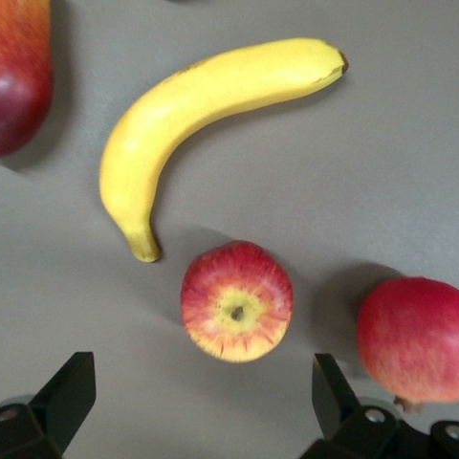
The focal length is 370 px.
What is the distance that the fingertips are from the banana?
169 millimetres
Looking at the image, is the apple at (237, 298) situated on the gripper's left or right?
Right
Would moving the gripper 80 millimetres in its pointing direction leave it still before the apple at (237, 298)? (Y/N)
N
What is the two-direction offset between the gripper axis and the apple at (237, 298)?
16 millimetres right, 21 millimetres up
